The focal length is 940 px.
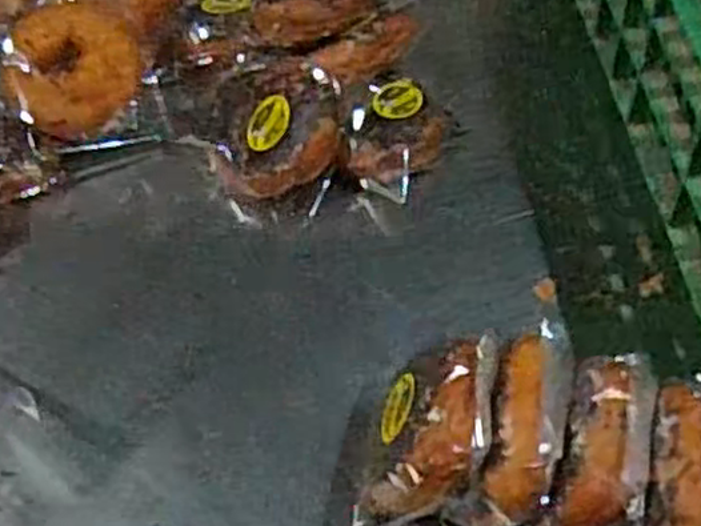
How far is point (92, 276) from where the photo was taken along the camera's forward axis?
2.031 feet

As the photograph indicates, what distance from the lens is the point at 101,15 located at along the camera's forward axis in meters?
0.656

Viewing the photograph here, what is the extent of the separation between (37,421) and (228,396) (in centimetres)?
11.1

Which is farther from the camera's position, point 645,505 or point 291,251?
point 291,251

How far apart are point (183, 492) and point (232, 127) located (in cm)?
26.1

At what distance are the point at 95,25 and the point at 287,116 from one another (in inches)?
5.99

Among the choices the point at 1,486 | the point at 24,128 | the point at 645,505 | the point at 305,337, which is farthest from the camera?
the point at 24,128

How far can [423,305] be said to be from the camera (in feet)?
1.976

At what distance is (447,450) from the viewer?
0.455 meters

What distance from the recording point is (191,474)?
20.94 inches

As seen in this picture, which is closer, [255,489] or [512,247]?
[255,489]

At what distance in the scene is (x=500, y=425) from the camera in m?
0.465

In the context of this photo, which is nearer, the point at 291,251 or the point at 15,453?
the point at 15,453

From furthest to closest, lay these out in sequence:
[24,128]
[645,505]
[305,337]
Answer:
[24,128] > [305,337] > [645,505]

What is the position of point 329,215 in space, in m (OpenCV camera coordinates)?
(-0.014, -0.032, 0.633)

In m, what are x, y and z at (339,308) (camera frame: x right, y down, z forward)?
(-0.007, 0.029, 0.597)

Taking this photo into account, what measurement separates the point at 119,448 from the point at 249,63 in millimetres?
286

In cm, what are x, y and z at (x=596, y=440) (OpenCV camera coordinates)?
(11.5, 8.3, 45.1)

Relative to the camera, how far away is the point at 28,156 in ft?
2.133

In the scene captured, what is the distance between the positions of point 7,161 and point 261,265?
0.195 meters

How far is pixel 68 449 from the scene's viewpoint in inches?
20.98

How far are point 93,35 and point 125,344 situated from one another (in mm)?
223

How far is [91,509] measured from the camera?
0.515 m
